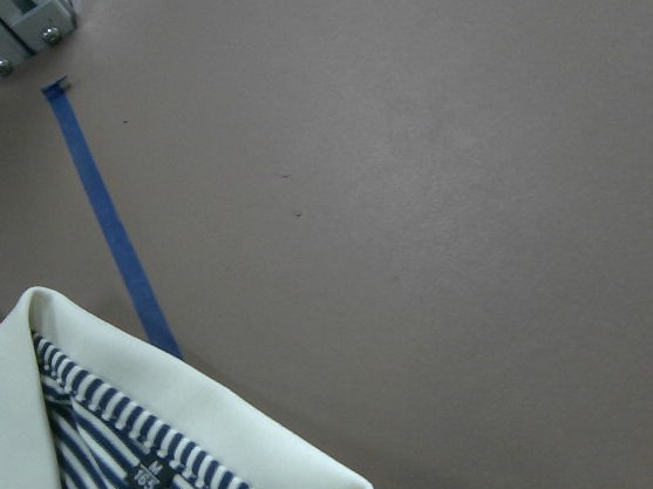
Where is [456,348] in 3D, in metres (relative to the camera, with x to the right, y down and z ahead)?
(0.045, 0.036, 0.189)

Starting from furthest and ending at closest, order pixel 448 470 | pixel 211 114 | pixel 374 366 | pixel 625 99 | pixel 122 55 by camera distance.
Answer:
pixel 122 55 > pixel 211 114 > pixel 625 99 > pixel 374 366 > pixel 448 470

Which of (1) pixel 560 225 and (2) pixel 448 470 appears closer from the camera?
(2) pixel 448 470

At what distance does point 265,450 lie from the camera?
0.175 metres

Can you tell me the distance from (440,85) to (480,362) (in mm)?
123

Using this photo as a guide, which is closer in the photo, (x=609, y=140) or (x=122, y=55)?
(x=609, y=140)

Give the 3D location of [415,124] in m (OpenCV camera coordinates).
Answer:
(0.038, -0.051, 0.234)

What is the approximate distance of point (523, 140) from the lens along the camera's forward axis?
0.716 feet

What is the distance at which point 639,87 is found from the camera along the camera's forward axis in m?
0.216

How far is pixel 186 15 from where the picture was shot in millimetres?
303

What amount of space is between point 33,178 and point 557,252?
250mm

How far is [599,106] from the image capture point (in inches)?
8.53

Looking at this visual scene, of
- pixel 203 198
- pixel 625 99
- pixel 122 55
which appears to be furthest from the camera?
pixel 122 55

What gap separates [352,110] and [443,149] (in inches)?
1.84

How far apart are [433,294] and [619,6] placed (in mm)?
151

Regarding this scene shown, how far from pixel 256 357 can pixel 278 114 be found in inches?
4.55

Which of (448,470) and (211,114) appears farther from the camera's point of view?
(211,114)

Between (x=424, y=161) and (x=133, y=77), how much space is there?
0.168 metres

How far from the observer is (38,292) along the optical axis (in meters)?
0.221

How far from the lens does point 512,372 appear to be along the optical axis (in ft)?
0.593

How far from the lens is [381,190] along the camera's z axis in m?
0.224

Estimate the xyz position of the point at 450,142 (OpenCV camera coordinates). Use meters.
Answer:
(0.051, -0.042, 0.226)

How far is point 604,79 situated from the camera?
0.221 meters
